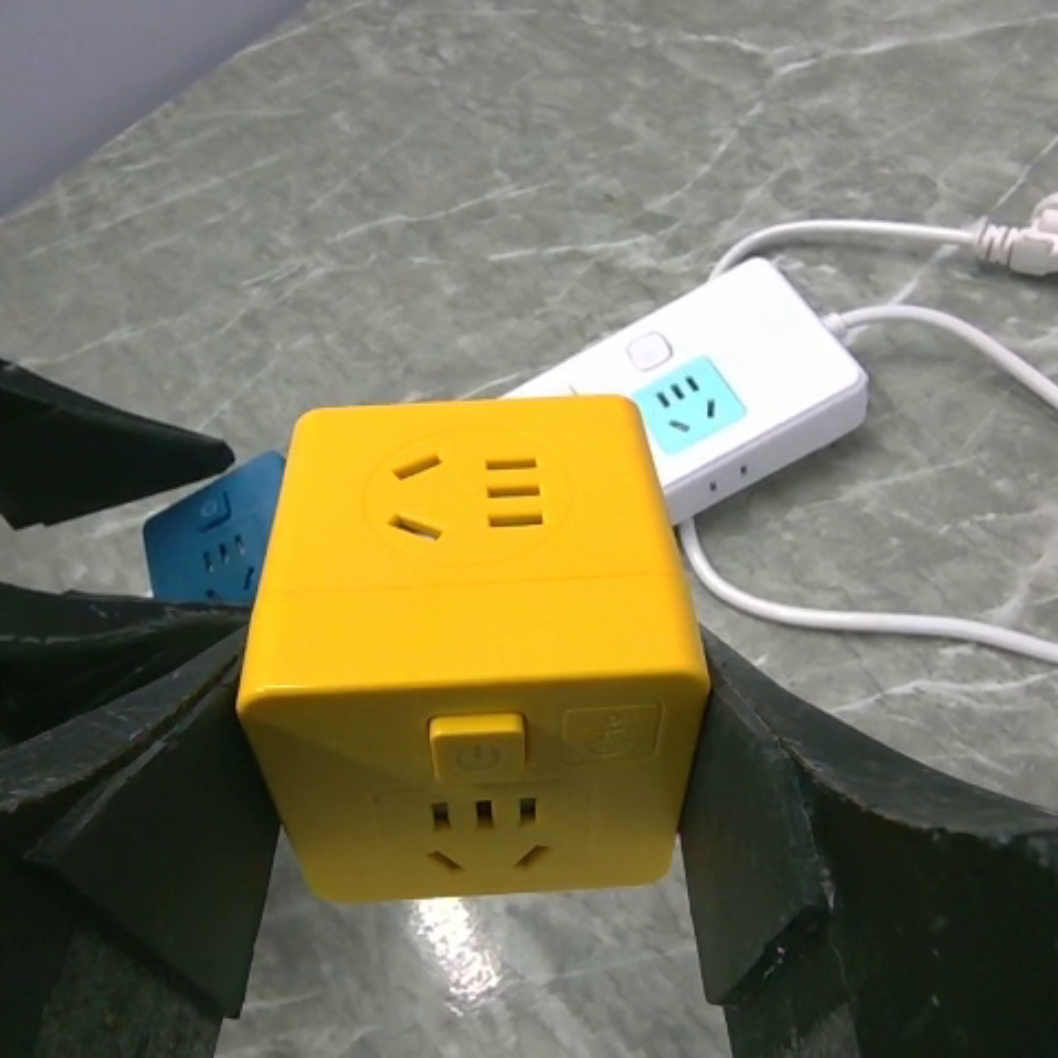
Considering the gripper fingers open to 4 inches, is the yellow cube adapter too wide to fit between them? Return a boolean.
False

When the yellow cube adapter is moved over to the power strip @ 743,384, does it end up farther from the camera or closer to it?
farther

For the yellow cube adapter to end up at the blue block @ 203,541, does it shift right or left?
left

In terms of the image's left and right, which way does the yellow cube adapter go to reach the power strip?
right

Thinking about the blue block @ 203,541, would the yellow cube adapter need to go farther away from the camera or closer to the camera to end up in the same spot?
farther

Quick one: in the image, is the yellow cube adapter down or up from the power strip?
down

